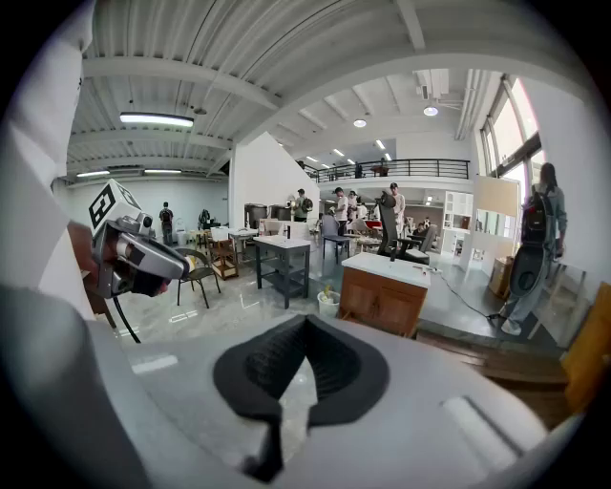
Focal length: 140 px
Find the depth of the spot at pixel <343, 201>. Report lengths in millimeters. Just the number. 3230
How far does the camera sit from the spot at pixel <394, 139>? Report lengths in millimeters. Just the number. 5513
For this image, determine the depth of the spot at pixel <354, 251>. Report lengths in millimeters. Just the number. 3064
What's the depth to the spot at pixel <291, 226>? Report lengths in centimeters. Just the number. 252.7
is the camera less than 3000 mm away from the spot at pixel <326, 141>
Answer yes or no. no
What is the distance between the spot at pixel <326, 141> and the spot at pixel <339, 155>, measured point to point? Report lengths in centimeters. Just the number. 100.4
